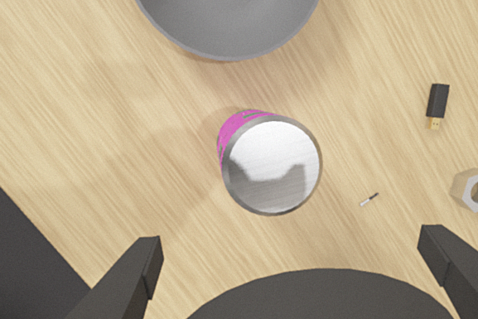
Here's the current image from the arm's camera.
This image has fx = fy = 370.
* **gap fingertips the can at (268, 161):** 4.3in
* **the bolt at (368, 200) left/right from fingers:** right 4.0in
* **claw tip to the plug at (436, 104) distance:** 11.6in
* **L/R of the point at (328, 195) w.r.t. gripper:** right
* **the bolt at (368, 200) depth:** 14.9in
